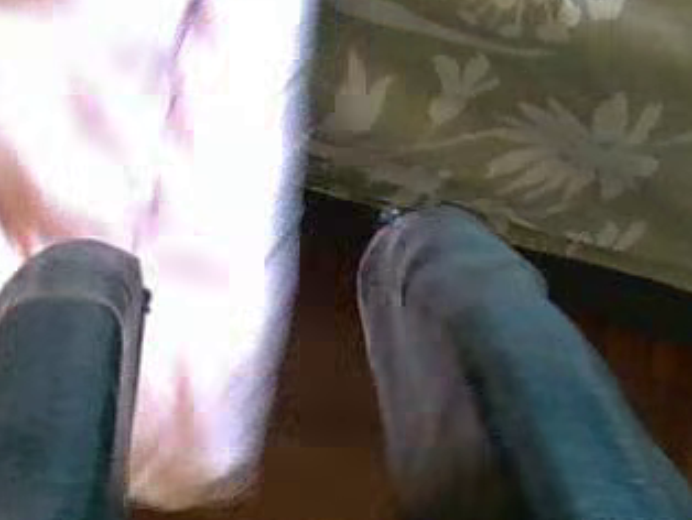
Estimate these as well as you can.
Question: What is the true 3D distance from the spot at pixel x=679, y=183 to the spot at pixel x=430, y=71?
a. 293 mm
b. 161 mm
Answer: b. 161 mm

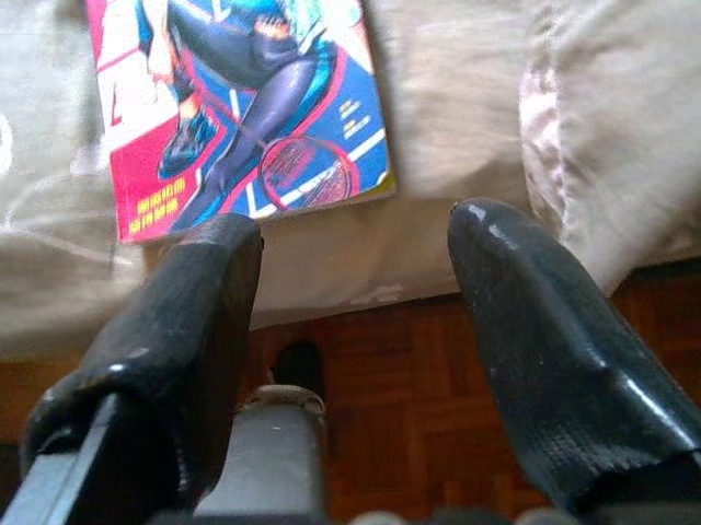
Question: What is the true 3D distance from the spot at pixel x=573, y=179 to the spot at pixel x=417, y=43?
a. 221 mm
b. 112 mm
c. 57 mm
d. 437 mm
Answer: b. 112 mm

